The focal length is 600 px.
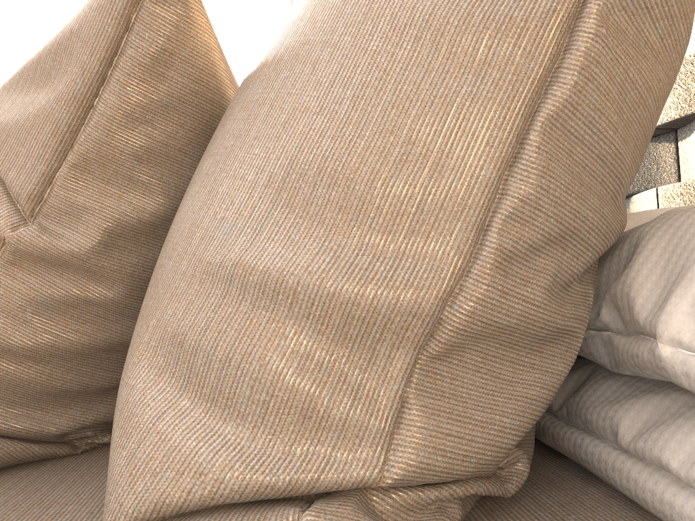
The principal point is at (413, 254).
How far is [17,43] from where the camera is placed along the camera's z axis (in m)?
2.84

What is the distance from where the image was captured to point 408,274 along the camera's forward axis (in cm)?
29

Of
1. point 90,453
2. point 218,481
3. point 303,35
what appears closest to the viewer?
point 218,481

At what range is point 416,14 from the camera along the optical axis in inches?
12.3

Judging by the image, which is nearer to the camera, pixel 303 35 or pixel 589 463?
pixel 303 35

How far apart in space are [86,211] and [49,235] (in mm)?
32

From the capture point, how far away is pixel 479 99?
300 millimetres

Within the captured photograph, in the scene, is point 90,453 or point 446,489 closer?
point 446,489

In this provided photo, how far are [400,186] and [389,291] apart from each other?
53mm

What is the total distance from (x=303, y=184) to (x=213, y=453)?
139mm

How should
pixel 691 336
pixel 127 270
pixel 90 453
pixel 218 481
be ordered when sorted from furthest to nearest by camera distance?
pixel 90 453 → pixel 127 270 → pixel 691 336 → pixel 218 481

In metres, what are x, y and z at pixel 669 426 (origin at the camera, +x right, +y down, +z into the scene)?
(0.14, 0.09, 0.32)

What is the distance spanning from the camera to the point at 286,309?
297 mm

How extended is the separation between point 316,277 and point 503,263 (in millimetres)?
94

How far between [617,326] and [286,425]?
0.72ft

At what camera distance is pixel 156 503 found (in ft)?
0.89

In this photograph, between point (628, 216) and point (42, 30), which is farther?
point (42, 30)

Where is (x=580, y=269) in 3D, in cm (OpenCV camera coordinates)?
(10, 1, 35)

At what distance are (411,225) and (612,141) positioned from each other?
127mm

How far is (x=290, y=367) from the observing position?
0.95ft

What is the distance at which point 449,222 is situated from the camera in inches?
11.8

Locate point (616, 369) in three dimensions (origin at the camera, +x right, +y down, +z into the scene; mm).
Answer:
(133, 75, 391)

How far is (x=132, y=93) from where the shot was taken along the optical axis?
1.45 ft
